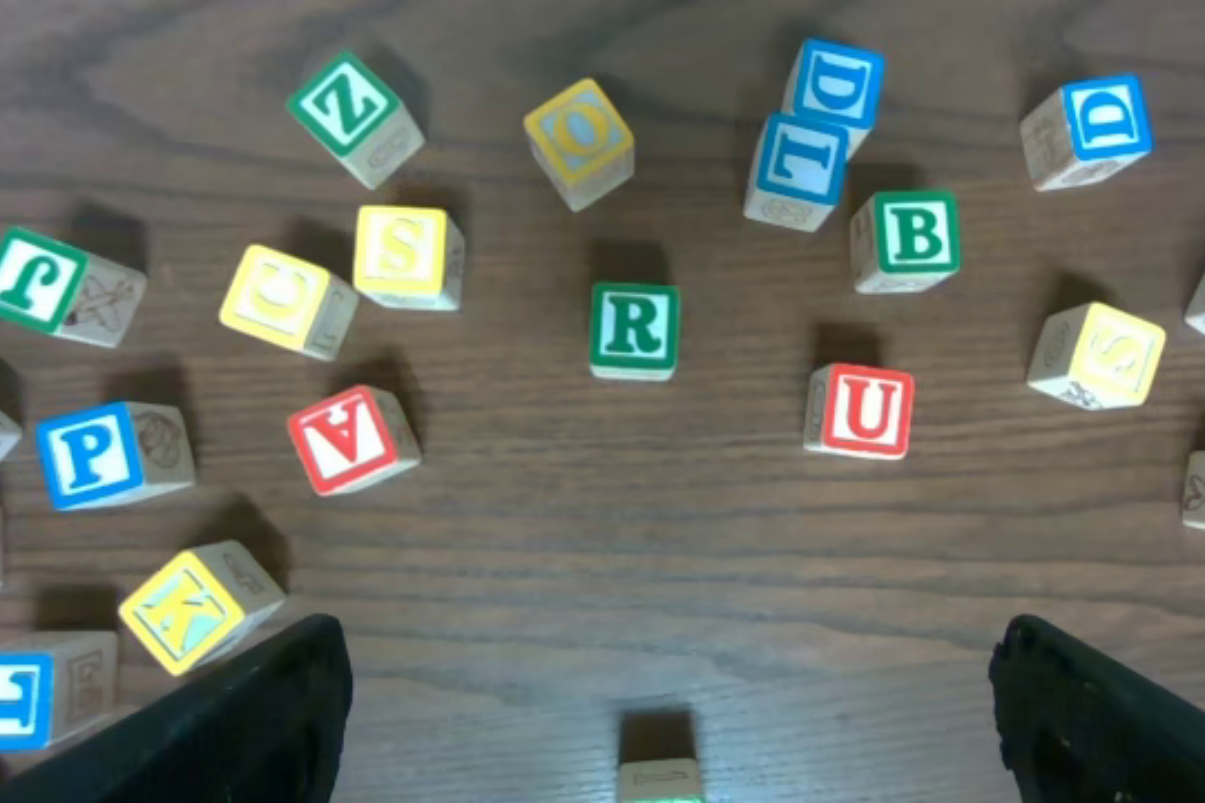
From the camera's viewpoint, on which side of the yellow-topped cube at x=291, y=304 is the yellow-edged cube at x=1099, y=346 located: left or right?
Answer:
right
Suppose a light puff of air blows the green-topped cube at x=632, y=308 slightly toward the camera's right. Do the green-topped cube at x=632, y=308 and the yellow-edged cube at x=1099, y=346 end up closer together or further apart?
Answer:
closer together
